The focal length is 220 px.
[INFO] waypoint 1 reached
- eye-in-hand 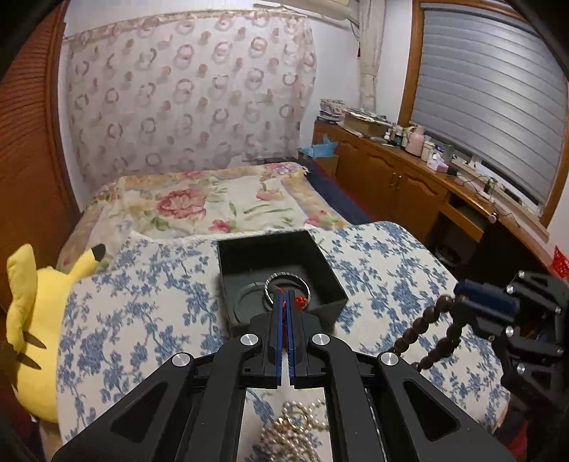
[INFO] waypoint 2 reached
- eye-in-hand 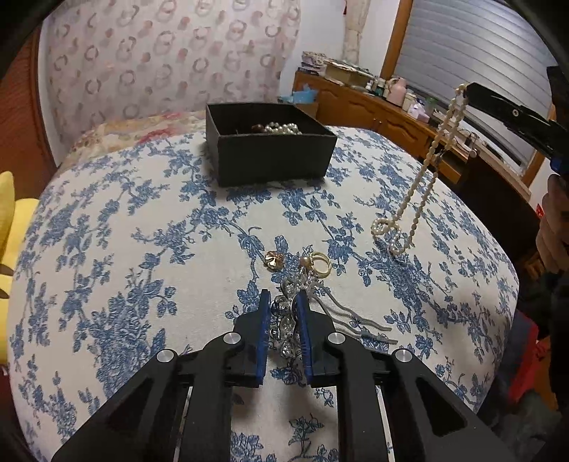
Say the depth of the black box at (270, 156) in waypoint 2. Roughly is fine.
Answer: around 20 cm
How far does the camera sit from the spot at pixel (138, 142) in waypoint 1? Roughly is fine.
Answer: around 144 cm
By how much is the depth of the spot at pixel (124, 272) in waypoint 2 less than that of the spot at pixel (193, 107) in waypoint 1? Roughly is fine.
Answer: 135 cm
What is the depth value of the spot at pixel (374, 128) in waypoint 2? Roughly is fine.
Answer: around 131 cm
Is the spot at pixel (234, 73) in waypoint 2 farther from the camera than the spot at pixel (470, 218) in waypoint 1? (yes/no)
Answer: yes
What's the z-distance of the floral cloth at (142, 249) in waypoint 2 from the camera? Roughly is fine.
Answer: around 15 cm
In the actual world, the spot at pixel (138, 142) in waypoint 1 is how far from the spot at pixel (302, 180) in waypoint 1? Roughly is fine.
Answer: around 147 cm
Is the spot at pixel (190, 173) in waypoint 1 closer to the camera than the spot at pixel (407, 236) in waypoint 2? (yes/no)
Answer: no
